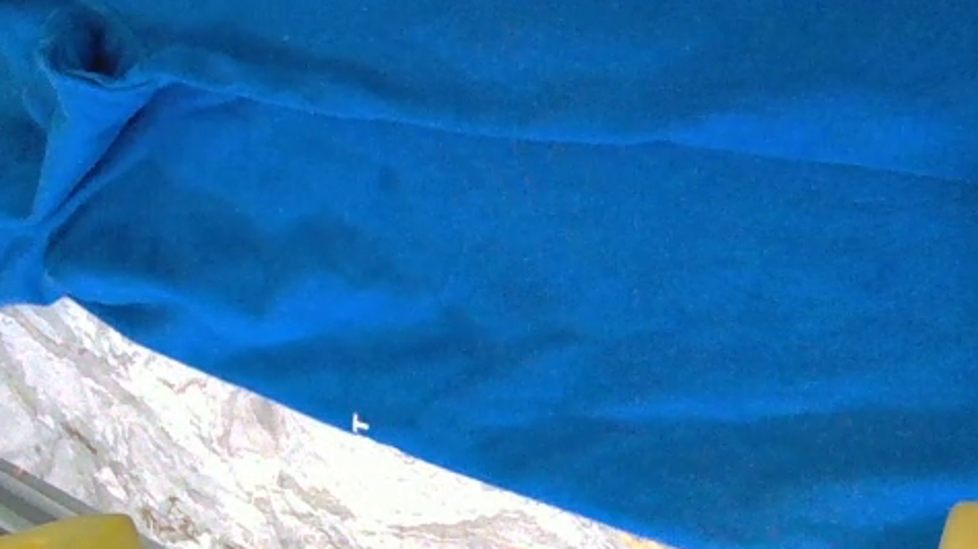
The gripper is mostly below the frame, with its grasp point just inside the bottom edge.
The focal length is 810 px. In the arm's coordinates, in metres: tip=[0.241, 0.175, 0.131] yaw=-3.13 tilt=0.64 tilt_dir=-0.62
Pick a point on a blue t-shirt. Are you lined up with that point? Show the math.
Blue t-shirt: pixel (595, 118)
Going straight down, the gripper lands at: (789, 352)
Offset right in the picture ≈ -0.048 m
Offset up in the picture ≈ 0.058 m
Picture right, in the arm's axes = (cos(yaw), sin(yaw)) = (cos(-3.13), sin(-3.13)) = (-1.000, -0.012)
Picture up, in the arm's axes = (-sin(yaw), cos(yaw)) = (0.012, -1.000)
Move = offset right × picture right + offset up × picture up = -0.048 × (-1.000, -0.012) + 0.058 × (0.012, -1.000) = (0.049, -0.057) m
Target = tip + move = (0.241, 0.175) + (0.049, -0.057) = (0.290, 0.118) m
Distance to move = √(0.049² + (-0.057)²) = 0.075 m
Lined up (within 0.02 m)? 0.075 ≥ 0.02, so no
